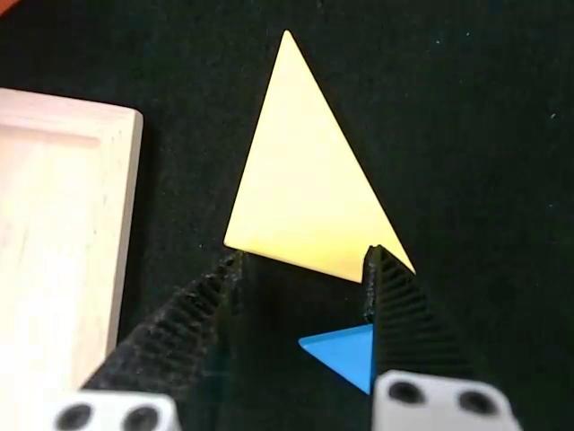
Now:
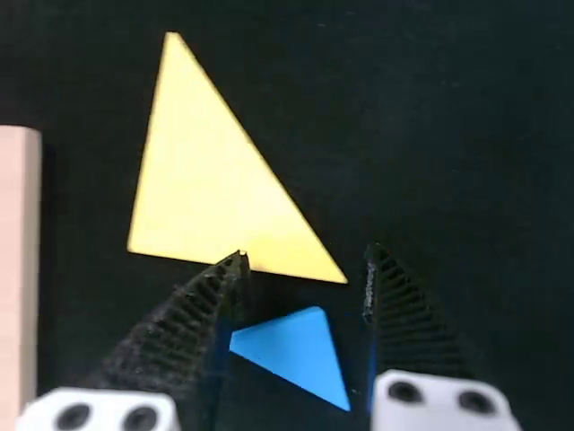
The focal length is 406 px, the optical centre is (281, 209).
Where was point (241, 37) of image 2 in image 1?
[357, 43]
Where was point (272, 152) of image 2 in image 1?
[374, 162]
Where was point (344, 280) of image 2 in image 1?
hidden
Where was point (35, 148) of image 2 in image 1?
[145, 133]
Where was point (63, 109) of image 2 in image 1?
[175, 97]
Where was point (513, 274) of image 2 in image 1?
out of view
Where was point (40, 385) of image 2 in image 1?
hidden
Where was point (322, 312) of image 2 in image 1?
hidden
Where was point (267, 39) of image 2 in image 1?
[383, 48]
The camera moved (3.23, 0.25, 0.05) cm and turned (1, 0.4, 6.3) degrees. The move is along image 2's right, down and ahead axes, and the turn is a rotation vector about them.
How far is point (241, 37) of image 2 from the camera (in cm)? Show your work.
In image 1: (357, 43)
Lens distortion: small
Without the rotation = (357, 43) rotated by (-1, -0.4, -6.3) degrees = (335, 44)
Shift in x = 335 - 241 = 94 px
Pixels from centre = 335 - 281 = 54 px
Depth = (focal length * move right - pixels from centre * move ahead) / shift = (406 * 3.23 - 54 * 0.05) / 94 = (1311.38 - 2.7) / 94 = 1308.68 / 94 = 13.9 cm
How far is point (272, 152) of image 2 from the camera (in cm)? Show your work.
In image 1: (374, 162)
Lens distortion: small
Without the rotation = (374, 162) rotated by (-1, -0.4, -6.3) degrees = (366, 159)
Shift in x = 366 - 272 = 94 px
Pixels from centre = 366 - 281 = 85 px
Depth = (focal length * move right - pixels from centre * move ahead) / shift = (406 * 3.23 - 85 * 0.05) / 94 = (1311.38 - 4.25) / 94 = 1307.13 / 94 = 13.9 cm
